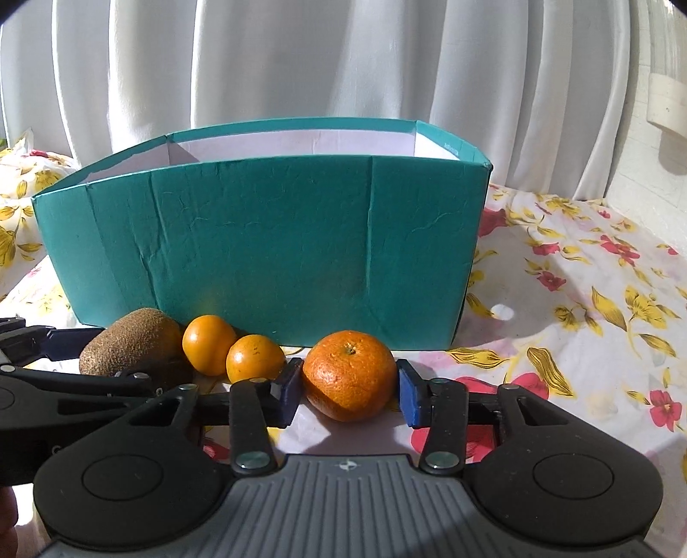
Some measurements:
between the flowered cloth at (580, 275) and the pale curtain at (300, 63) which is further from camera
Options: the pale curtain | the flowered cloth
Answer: the pale curtain
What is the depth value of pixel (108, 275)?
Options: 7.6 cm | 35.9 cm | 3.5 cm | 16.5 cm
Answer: 16.5 cm
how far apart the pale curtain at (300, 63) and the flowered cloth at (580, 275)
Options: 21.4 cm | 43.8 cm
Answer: 43.8 cm
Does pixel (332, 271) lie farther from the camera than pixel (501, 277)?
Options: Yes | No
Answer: No
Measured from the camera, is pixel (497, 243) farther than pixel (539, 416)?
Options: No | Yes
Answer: Yes
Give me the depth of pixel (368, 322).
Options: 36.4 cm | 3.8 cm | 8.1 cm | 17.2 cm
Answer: 17.2 cm
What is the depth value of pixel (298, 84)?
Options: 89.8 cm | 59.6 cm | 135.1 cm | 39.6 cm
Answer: 39.6 cm
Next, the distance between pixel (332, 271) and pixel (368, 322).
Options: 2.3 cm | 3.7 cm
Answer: 3.7 cm
